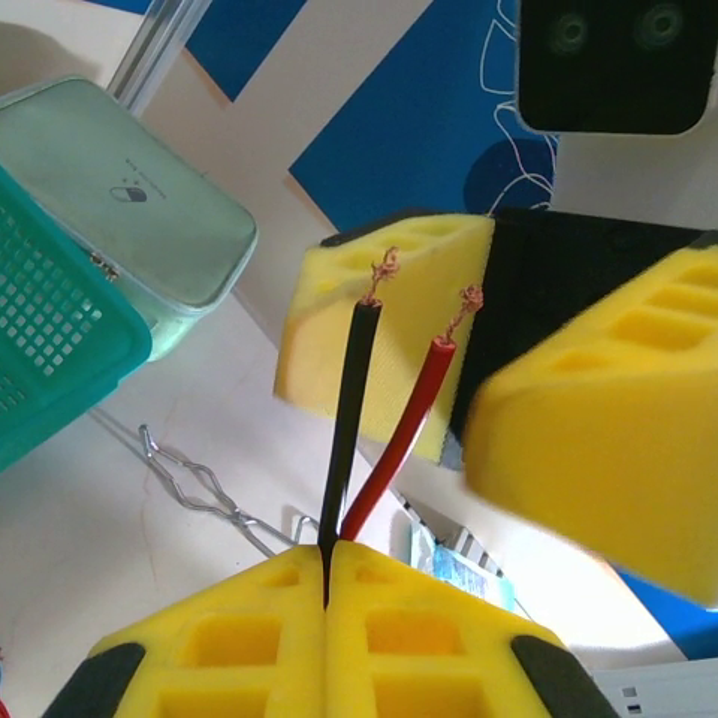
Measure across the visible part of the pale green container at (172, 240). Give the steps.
Real size ~ 26.7 cm
Opposite edges: (41, 86), (214, 303)
Size in pixels = sqrt((214 - 41)**2 + (303 - 86)**2) = 278 px
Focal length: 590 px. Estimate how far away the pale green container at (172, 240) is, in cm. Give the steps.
Distance = focal length * real size / size in pixels = 590 * 26.7 / 278 = 56.7 cm
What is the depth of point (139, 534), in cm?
46.3
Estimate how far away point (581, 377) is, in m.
0.067
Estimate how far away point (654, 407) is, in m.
0.065
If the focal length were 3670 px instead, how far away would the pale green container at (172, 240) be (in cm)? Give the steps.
Distance = focal length * real size / size in pixels = 3670 * 26.7 / 278 = 352.5 cm
